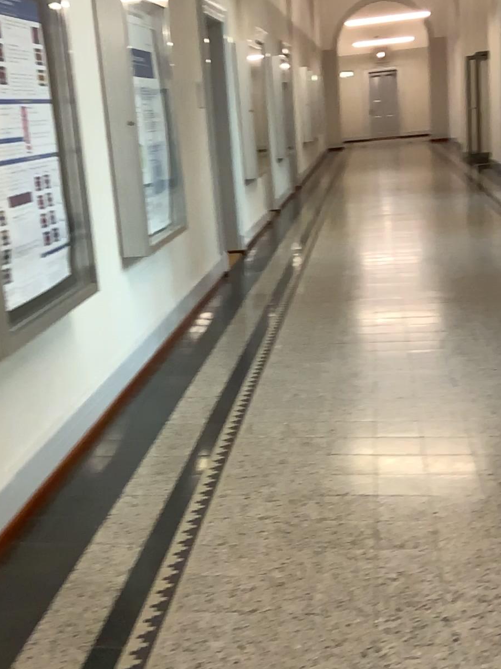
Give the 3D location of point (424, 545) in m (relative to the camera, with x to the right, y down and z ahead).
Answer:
(0.58, 0.70, 3.03)

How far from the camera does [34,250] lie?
3496mm

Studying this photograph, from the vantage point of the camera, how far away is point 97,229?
4330 millimetres

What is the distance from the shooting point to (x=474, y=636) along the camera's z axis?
2.53m

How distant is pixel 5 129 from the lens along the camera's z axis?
325 cm

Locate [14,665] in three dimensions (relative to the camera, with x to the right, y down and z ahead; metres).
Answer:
(-0.66, 0.92, 2.49)

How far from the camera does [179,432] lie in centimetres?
418

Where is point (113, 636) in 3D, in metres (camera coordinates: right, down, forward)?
(-0.40, 0.88, 2.60)

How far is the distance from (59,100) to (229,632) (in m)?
2.35

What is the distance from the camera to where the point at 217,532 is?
3188mm

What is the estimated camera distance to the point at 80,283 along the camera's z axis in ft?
13.3

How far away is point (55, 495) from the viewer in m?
3.60

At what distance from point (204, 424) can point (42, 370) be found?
0.87 metres

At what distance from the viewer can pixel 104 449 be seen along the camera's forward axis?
4.09 meters

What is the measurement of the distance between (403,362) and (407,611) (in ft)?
8.01
